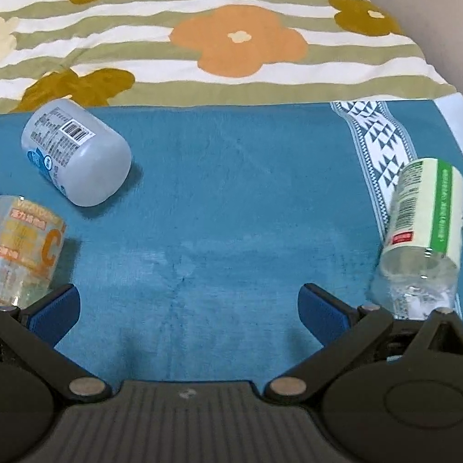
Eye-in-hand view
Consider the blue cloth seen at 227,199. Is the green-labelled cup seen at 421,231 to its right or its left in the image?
right
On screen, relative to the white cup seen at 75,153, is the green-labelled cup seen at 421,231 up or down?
down
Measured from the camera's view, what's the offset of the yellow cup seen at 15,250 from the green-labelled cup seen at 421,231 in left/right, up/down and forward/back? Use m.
0.253 left / 0.010 down / 0.008 forward
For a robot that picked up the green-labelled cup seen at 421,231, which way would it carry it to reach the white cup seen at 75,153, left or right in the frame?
left
